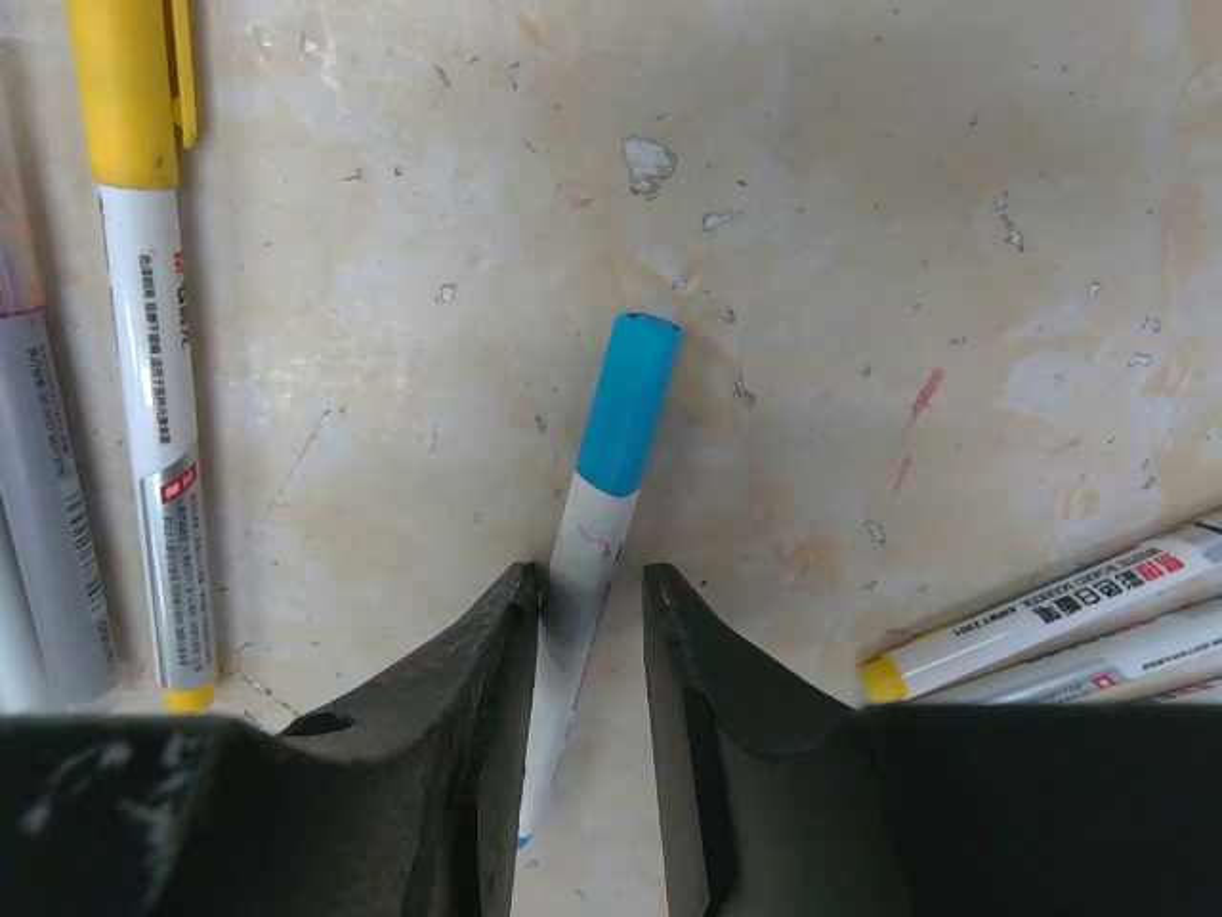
- How wide is the blue cap, for grasping purposes in cm?
- 1.2 centimeters
- What is the real-world size of the blue cap at its longest in cm?
- 3.2 centimeters
